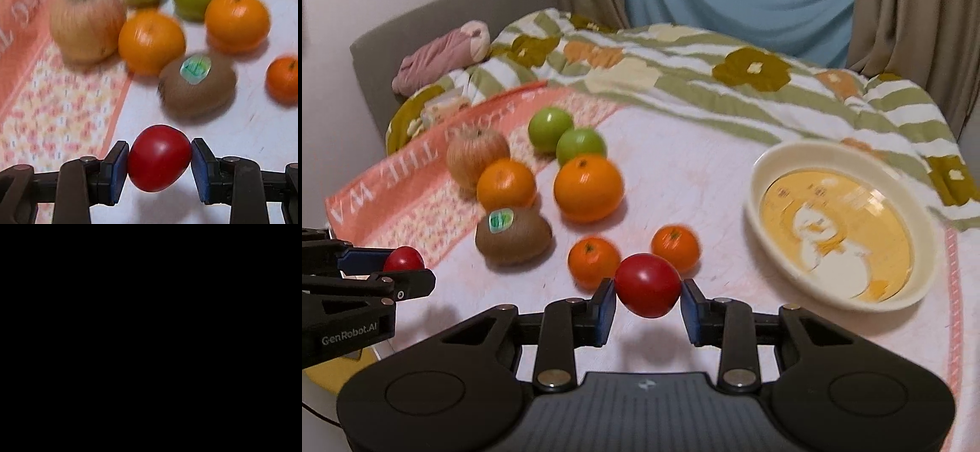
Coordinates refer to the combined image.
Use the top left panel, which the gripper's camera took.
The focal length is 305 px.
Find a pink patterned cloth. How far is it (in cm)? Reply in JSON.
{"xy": [3, 81], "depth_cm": 27.2}
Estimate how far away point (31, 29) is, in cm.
32.2
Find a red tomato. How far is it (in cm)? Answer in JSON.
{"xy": [160, 163], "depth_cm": 13.8}
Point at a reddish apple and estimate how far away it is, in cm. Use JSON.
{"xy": [88, 25], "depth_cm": 24.8}
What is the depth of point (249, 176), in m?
0.09
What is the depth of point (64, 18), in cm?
24.8
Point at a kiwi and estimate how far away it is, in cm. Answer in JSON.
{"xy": [198, 86], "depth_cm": 21.8}
